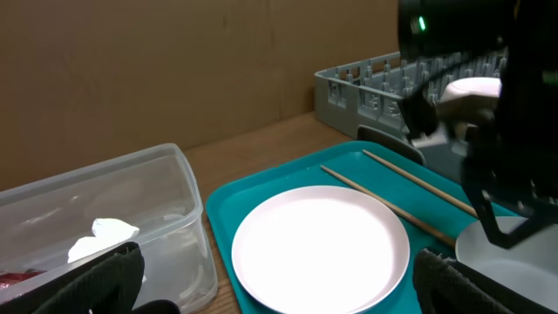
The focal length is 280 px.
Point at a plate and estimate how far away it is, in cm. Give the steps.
Position in the image: (323, 252)
Opposite edges: (232, 249), (409, 249)
Size in pixels = 409 - 232 = 177 px
Actual size: about 18.2 cm
Distance = focal length * actual size / size in pixels = 280 * 18.2 / 177 = 28.8 cm
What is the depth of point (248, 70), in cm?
59.8
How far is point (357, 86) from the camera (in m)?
0.502
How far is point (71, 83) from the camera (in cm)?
47.8
